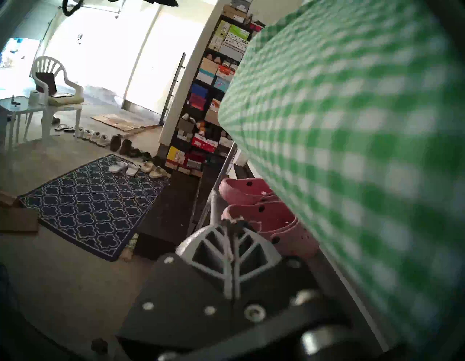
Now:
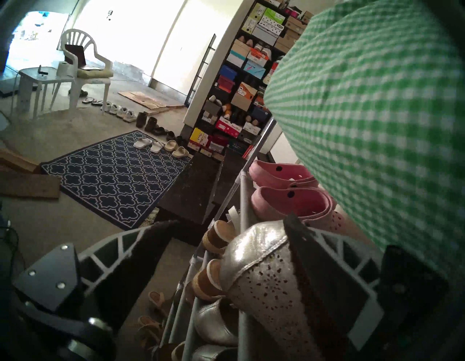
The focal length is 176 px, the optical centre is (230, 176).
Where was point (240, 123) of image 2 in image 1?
[216, 138]
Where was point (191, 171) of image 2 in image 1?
[169, 191]
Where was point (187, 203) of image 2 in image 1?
[167, 224]
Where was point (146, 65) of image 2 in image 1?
[117, 87]
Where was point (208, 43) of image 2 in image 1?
[178, 62]
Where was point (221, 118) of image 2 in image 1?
[196, 135]
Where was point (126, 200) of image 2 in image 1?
[104, 228]
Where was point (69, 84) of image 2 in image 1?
[41, 112]
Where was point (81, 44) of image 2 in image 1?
[51, 71]
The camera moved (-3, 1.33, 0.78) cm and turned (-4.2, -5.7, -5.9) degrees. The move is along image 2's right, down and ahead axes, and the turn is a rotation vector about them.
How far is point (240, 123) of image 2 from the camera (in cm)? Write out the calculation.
In image 1: (216, 138)
Lens distortion: small
With the camera's turn undone = (216, 138) rotated by (4.2, 5.7, 5.9) degrees = (238, 124)
Disparity in x = 238 − 240 = -2 px, too small to triangulate
Depth by eye ≈ 197.2 cm
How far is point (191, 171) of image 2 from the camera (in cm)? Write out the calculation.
In image 1: (169, 191)
Lens distortion: small
With the camera's turn undone = (169, 191) rotated by (4.2, 5.7, 5.9) degrees = (188, 173)
Disparity in x = 188 − 191 = -3 px, too small to triangulate
Depth by eye ≈ 146.9 cm
